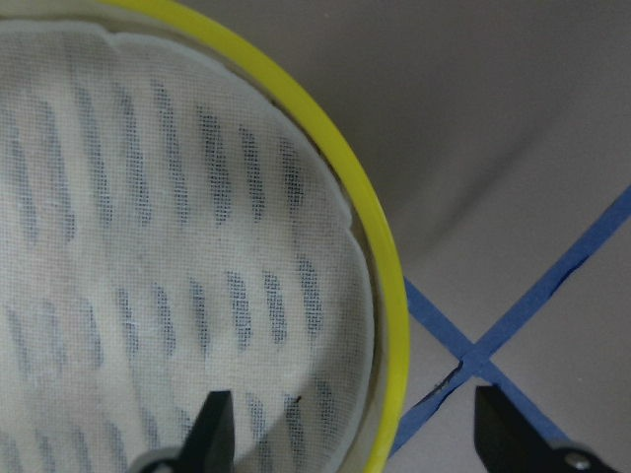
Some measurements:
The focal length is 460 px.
Which is further off, pixel (472,204) or pixel (352,300)? Reply in plain English. Pixel (472,204) is the more distant one.
What's the camera depth reading for pixel (259,281)? Reply in plain English. Roughly 169 mm from the viewpoint.
What is the direct line distance between pixel (352,300) and pixel (196,101)? Reply in plain English. approx 90 mm
Does pixel (474,310) appear closer to the camera than pixel (196,101) in this picture? True or false? False
Measure the straight-line distance from pixel (474,310) to pixel (259,281). Reply in plain English. Roughly 95 mm in a straight line.
